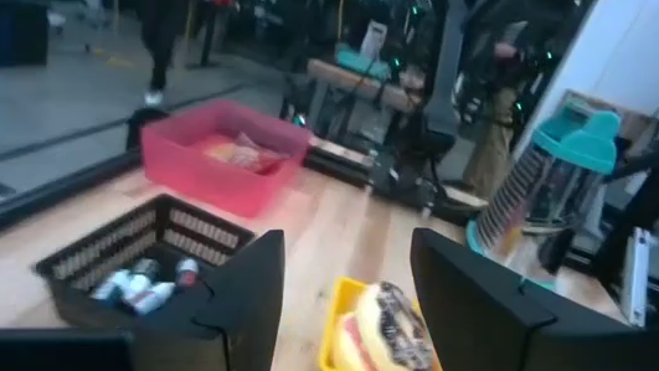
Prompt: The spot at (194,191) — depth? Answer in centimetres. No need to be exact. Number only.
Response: 53

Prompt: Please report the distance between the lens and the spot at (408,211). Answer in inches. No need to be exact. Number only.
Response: 28

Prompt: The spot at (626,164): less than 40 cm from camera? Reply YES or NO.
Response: NO

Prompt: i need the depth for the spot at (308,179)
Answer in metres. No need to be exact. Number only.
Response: 0.70

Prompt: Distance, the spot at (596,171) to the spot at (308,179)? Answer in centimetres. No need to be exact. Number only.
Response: 42

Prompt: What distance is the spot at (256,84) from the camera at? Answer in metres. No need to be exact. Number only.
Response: 3.76

